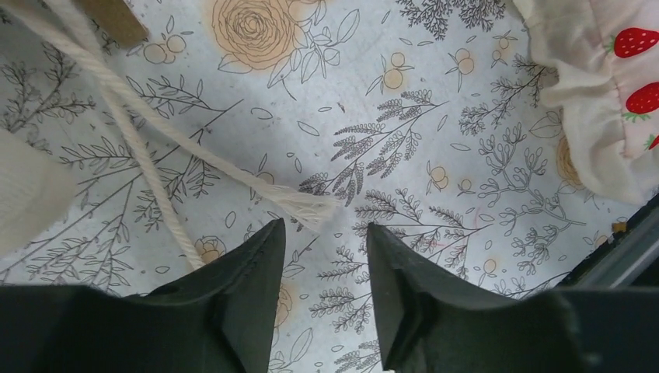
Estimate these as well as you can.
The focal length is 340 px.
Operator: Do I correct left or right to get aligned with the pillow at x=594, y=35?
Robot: right
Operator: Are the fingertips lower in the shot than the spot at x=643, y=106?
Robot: yes
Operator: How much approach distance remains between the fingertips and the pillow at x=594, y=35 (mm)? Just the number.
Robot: 97
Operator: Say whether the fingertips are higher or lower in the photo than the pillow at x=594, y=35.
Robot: lower
